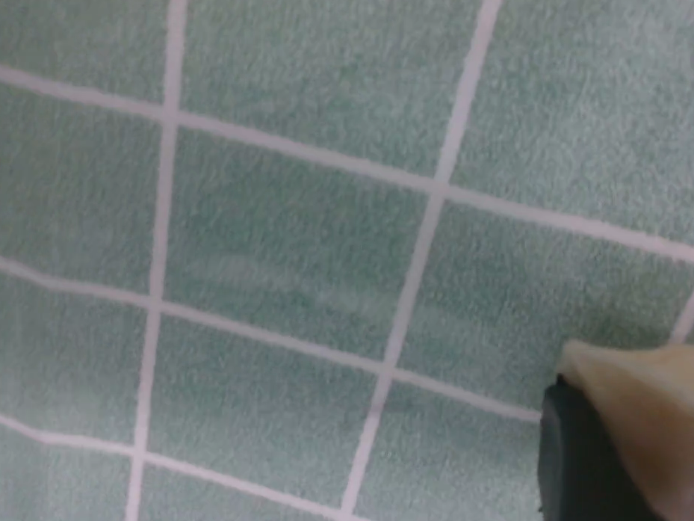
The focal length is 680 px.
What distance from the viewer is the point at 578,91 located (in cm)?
10.8

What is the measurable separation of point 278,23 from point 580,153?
0.179 feet

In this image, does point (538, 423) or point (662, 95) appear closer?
point (662, 95)

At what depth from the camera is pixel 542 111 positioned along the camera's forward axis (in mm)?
110

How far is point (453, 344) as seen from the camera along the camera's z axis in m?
0.13

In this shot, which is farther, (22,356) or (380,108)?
(22,356)

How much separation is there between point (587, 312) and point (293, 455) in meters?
0.07

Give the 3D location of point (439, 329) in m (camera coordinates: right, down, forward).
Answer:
(0.018, 0.013, 0.130)

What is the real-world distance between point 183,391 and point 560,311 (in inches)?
3.19

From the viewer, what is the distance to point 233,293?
0.447ft

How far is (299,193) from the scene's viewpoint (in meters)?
0.12

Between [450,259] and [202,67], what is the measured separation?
0.06 meters

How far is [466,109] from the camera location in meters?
0.11

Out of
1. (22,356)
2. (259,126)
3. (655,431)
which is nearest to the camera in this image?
(655,431)

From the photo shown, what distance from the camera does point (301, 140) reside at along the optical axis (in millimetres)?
121

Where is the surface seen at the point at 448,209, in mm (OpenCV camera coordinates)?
(18, -9, 120)

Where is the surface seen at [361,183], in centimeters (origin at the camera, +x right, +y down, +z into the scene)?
(0.3, -1.4, 12.2)

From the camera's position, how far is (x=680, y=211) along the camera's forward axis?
112 mm

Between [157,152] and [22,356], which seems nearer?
[157,152]

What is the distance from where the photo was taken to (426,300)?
128mm

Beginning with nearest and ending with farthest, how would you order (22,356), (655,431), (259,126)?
(655,431), (259,126), (22,356)

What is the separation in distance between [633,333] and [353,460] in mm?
64

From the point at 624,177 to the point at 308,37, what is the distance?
57 mm
